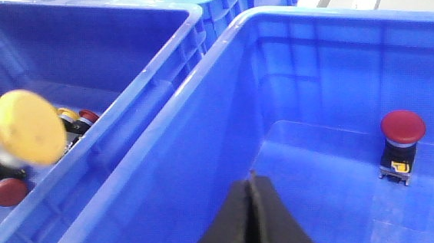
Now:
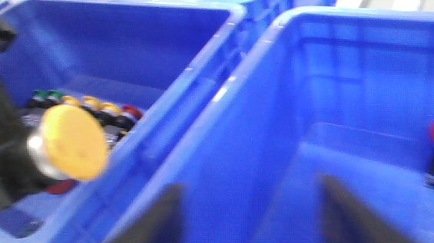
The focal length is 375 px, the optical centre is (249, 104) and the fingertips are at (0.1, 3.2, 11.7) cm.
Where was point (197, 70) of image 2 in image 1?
[153, 72]
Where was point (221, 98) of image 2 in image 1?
[176, 99]
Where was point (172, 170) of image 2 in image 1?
[124, 174]
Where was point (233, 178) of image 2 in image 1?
[190, 180]
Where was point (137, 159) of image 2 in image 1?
[89, 164]
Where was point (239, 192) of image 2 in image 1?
[197, 192]
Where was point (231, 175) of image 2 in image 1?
[189, 177]
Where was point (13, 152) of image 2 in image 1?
out of view
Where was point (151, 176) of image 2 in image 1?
[106, 181]
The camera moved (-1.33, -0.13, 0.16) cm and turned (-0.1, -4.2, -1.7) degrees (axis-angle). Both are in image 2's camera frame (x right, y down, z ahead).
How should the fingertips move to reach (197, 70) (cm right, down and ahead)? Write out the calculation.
In image 1: (153, 72)
Lens distortion: small
With the camera's turn undone = (153, 72) rotated by (0.1, 4.2, 1.7) degrees = (183, 69)
Shift in x = 183 - 197 = -14 px
Pixels from centre = 183 - 249 = -66 px
Depth = (focal length * move right - pixels from centre * move ahead) / shift = (375 * (-1.33) - (-66) * 0.16) / (-14) = (-498.75 - (-10.56)) / (-14) = -488.19 / (-14) = 34.9 cm
Right of the camera = (x - centre x) * depth / focal length = (197 - 249) * 34.9 / 375 = -4.8 cm
Down from the camera = (y - centre y) * depth / focal length = (70 - 104) * 34.9 / 375 = -3.2 cm
Offset = (right, down, depth) - fingertips = (-4.8, -3.2, 34.9) - (0.1, 3.2, 11.7) = (-4.9, -6.4, 23.2) cm
Between the fingers? no
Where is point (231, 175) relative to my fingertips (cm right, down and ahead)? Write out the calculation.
In image 1: (189, 177)
Lens distortion: small
With the camera's turn undone = (189, 177) rotated by (0.1, 4.2, 1.7) degrees = (215, 174)
Shift in x = 215 - 231 = -16 px
Pixels from centre = 215 - 249 = -34 px
Depth = (focal length * move right - pixels from centre * move ahead) / shift = (375 * (-1.33) - (-34) * 0.16) / (-16) = (-498.75 - (-5.44)) / (-16) = -493.31 / (-16) = 30.8 cm
Right of the camera = (x - centre x) * depth / focal length = (231 - 249) * 30.8 / 375 = -1.5 cm
Down from the camera = (y - centre y) * depth / focal length = (175 - 104) * 30.8 / 375 = 5.8 cm
Offset = (right, down, depth) - fingertips = (-1.5, 5.8, 30.8) - (0.1, 3.2, 11.7) = (-1.6, 2.6, 19.1) cm
Between the fingers? no
